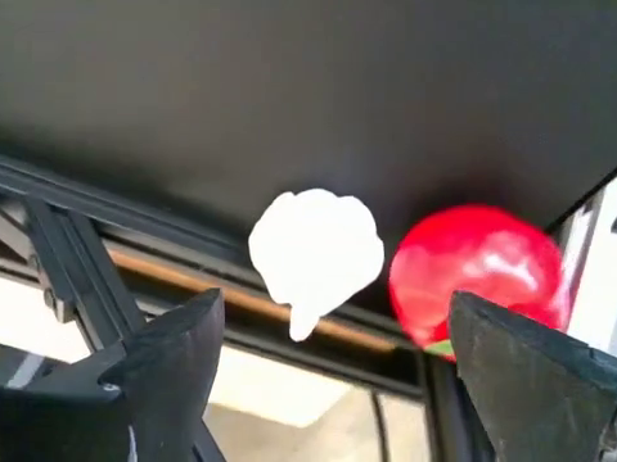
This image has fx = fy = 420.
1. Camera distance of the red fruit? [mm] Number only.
157
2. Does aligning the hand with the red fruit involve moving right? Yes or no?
yes
